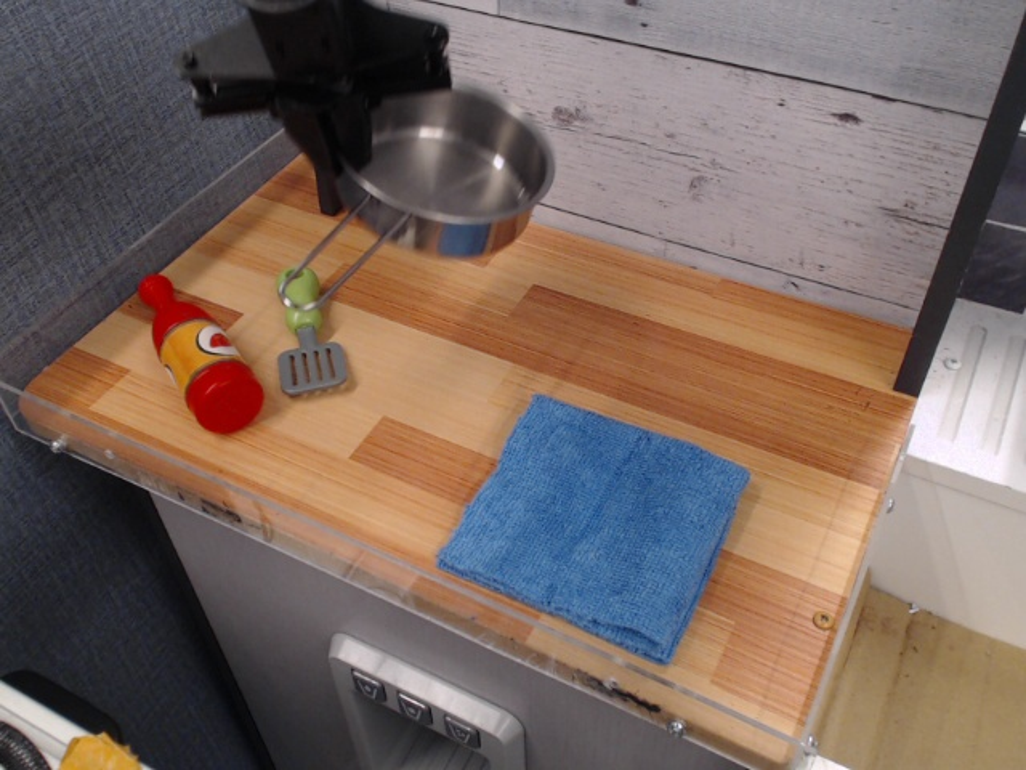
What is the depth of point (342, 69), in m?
0.364
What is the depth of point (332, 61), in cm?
36.0
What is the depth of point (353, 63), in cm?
36.5
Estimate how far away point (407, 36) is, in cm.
36.8
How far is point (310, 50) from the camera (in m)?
0.353
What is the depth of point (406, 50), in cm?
36.6
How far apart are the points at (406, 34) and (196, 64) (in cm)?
8.0
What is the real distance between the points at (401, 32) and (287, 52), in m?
0.044
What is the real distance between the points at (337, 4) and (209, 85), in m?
0.067
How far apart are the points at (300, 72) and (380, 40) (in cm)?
3.2
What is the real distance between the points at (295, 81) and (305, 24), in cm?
3.0
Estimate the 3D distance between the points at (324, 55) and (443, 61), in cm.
4.9
